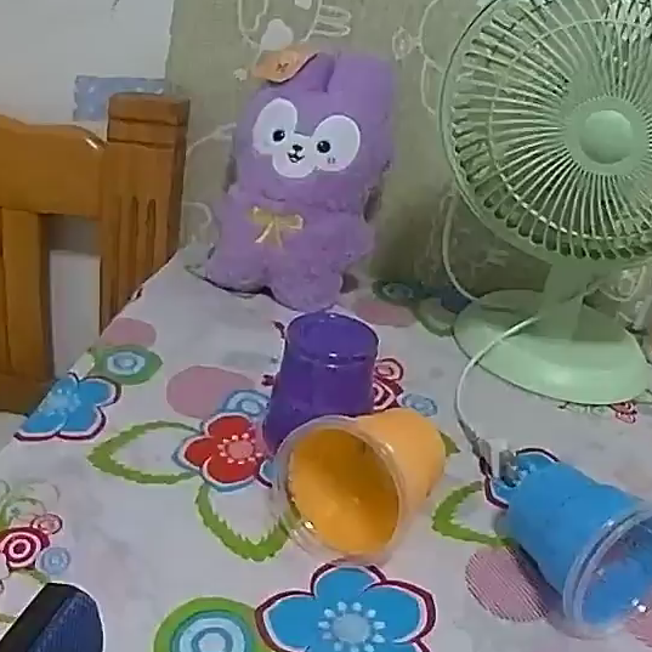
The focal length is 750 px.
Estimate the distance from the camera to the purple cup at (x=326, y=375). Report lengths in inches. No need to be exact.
16 inches
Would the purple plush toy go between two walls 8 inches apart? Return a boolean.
True
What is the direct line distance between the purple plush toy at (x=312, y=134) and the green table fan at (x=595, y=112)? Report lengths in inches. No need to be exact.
10 inches
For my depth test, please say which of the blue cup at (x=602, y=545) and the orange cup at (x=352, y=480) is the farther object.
The orange cup
